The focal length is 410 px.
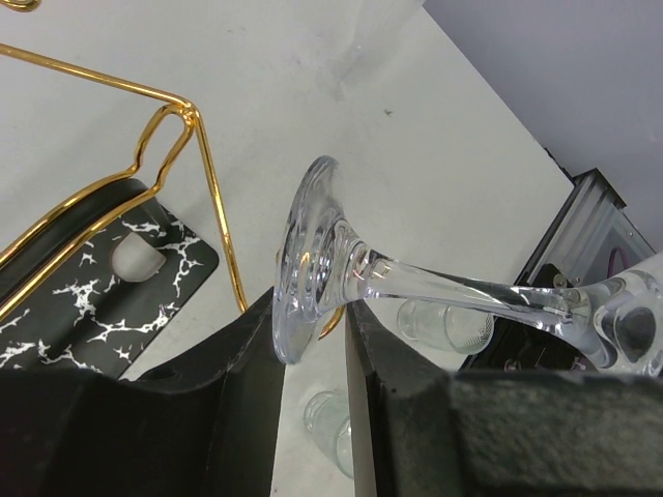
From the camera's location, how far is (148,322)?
42.0 cm

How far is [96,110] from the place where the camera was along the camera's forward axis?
442 mm

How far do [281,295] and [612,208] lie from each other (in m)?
0.791

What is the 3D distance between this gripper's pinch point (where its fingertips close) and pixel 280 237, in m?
0.355

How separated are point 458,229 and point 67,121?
0.507 m

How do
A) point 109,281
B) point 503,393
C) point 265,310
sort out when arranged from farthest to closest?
1. point 109,281
2. point 265,310
3. point 503,393

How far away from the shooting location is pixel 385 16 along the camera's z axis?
0.592m

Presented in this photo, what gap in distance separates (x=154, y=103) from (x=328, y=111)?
0.215 m

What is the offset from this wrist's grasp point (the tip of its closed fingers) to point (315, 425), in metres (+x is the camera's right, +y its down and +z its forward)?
(-0.010, 0.172, 0.297)

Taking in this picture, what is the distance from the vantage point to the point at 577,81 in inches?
23.83

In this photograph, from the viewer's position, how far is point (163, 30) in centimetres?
47.7

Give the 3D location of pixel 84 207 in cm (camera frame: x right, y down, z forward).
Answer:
(-11.4, -2.1, 18.8)

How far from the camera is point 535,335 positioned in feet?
1.982

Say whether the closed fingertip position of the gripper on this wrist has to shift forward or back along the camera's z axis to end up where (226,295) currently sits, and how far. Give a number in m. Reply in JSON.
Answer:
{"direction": "forward", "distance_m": 0.319}

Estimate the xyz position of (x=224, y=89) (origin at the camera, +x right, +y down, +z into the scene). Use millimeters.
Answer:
(-128, -200, 495)

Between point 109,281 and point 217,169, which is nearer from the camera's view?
point 109,281

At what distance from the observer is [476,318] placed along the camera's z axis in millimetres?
446

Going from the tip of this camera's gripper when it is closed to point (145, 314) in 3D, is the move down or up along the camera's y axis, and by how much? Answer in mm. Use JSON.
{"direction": "down", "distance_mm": 46}

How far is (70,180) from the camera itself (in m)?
0.426

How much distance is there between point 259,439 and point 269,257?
0.404 m

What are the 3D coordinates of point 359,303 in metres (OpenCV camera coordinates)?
(0.009, 0.015, 0.124)

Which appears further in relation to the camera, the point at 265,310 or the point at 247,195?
the point at 247,195

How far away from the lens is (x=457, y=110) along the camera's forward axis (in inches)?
24.32

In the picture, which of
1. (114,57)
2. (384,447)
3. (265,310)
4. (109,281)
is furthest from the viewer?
(114,57)

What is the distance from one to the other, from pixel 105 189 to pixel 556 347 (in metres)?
0.650

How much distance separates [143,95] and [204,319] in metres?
0.267

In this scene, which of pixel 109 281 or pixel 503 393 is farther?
pixel 109 281
